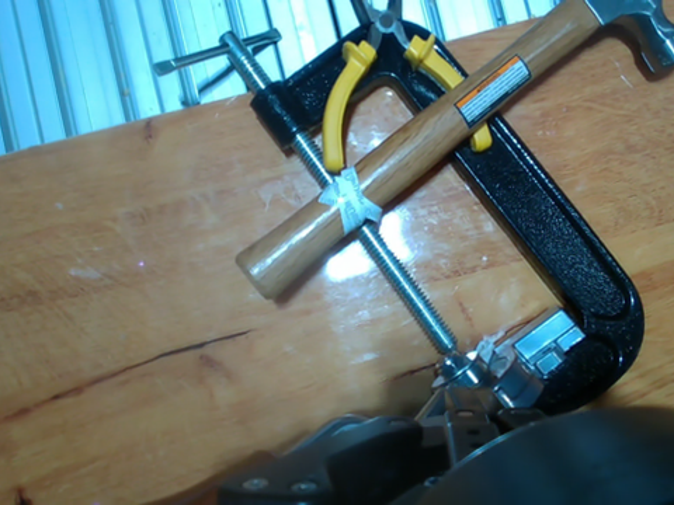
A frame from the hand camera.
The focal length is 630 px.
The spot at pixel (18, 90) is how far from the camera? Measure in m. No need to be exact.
Somewhere near 0.47 meters.
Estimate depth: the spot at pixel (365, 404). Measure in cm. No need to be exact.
Its depth is about 44 centimeters.
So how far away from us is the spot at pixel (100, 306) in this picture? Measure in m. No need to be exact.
It's 0.46 meters away.
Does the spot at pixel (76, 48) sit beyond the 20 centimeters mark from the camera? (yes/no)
Yes.
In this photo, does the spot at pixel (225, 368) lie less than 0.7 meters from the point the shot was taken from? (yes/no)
Yes.
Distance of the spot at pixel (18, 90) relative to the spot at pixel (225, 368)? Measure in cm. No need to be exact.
Straight line: 25 centimeters.
